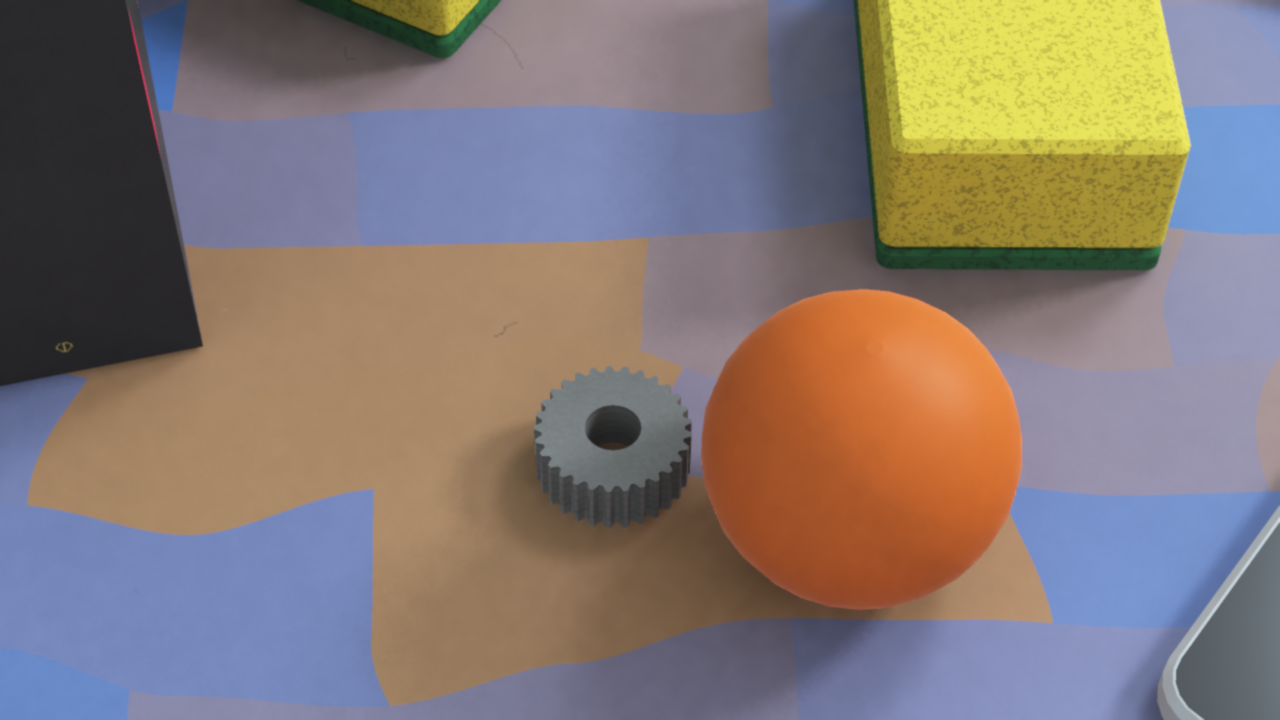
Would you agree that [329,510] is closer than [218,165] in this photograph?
Yes

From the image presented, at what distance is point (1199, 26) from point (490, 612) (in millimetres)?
221

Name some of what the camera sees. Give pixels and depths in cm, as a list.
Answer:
- ball (861, 449): 37.4 cm

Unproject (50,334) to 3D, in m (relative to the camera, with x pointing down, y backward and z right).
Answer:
(-0.005, -0.437, -0.114)

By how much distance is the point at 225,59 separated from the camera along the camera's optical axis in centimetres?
50.4

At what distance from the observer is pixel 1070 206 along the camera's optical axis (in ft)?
1.48

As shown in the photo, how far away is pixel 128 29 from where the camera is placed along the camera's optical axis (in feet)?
1.26

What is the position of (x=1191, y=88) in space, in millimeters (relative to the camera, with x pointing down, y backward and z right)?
(-60, -501, 122)

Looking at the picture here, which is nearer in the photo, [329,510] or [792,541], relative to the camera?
[792,541]

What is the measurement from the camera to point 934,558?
38.3 centimetres

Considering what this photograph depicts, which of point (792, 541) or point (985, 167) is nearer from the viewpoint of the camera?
point (792, 541)

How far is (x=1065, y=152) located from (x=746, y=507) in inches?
4.18

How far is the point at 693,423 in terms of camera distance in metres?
0.44

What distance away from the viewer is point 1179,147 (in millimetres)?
439

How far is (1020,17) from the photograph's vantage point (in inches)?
18.12

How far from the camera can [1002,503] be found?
38.8 cm

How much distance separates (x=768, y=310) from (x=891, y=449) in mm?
90

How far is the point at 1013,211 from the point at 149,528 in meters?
0.18
